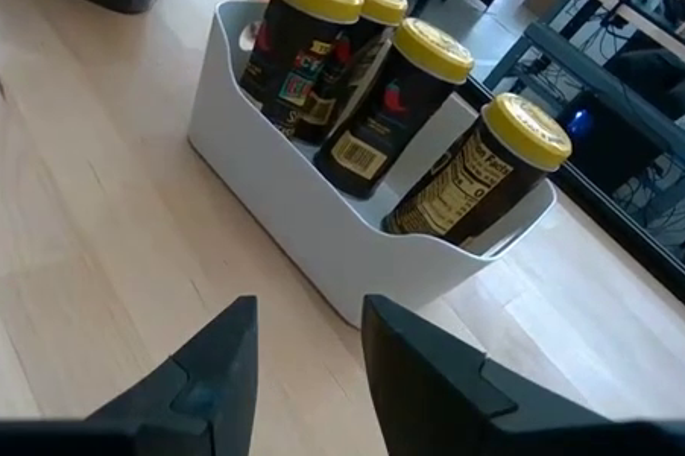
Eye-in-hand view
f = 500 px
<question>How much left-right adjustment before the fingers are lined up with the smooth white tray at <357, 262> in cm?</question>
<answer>right: 3.2</answer>
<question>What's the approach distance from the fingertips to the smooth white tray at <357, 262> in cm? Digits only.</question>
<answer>12.8</answer>
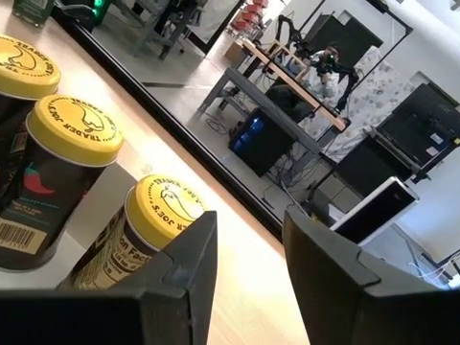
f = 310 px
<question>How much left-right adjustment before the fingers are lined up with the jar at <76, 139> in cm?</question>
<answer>left: 8.6</answer>
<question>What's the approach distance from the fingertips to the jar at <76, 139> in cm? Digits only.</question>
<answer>5.7</answer>
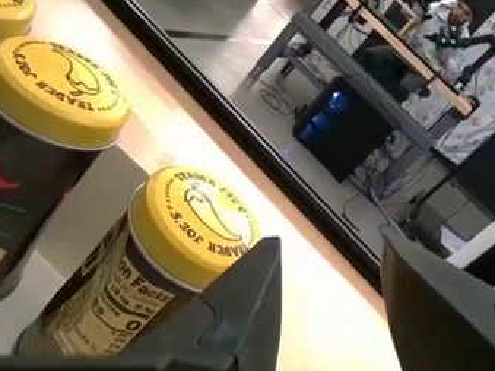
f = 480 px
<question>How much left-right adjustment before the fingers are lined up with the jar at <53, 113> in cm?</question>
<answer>left: 8.9</answer>
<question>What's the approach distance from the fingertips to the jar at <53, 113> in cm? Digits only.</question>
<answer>5.6</answer>
